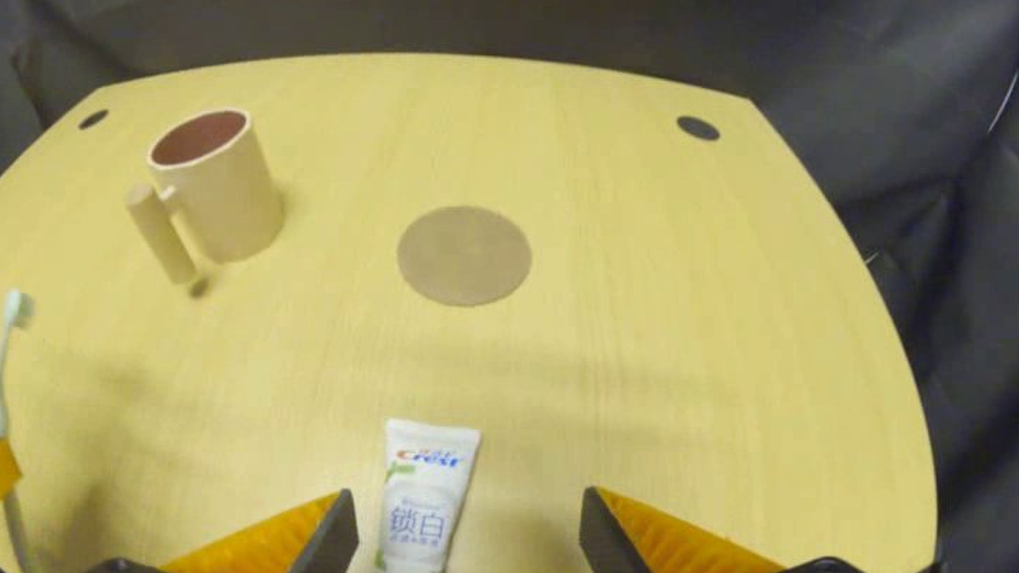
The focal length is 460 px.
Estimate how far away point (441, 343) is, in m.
0.267
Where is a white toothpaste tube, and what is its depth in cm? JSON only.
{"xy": [415, 545], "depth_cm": 16.8}
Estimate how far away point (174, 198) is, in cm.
23.3
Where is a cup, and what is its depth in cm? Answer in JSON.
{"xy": [212, 186], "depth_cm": 24.3}
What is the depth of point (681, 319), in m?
0.283
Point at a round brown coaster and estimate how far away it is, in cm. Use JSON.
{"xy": [464, 255], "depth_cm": 31.1}
